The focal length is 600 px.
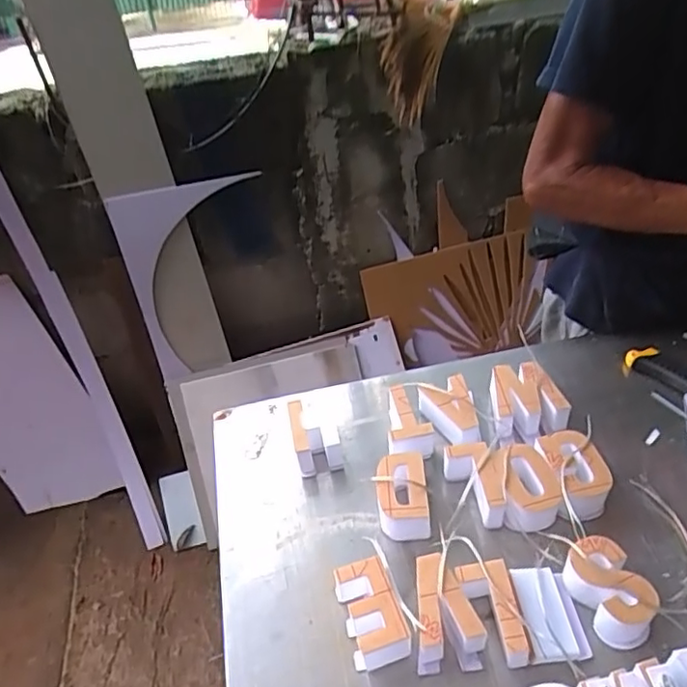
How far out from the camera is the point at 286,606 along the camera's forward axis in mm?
636

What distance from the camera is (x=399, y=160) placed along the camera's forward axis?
136.2cm

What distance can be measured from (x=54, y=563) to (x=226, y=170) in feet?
3.591

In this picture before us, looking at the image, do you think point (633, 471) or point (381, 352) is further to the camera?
point (381, 352)

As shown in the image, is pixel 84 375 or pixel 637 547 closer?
pixel 637 547

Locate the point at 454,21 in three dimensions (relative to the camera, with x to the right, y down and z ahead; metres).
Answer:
(0.227, -0.654, 1.226)

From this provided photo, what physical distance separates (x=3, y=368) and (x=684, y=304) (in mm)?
1501

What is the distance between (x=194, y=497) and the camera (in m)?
1.546

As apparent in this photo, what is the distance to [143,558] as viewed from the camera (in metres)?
1.513

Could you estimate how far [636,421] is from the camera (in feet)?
2.482

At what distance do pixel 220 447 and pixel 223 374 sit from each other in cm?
74.8

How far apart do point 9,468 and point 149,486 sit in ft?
1.308

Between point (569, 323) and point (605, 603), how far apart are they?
0.471 m

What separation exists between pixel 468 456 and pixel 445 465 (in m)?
0.030

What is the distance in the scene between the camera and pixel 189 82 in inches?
46.14

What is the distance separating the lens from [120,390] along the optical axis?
1623 mm

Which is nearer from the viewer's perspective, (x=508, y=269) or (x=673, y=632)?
(x=673, y=632)

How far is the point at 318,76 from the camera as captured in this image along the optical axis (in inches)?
46.85

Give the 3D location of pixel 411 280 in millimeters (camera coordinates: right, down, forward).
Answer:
(179, -167, 1592)

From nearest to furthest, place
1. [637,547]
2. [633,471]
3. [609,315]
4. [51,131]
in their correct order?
[637,547], [633,471], [609,315], [51,131]

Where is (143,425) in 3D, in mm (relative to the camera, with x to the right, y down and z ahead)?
(-534, 220, 1610)

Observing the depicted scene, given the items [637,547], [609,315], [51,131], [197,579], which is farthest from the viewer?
[197,579]

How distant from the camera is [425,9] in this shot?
49.64 inches
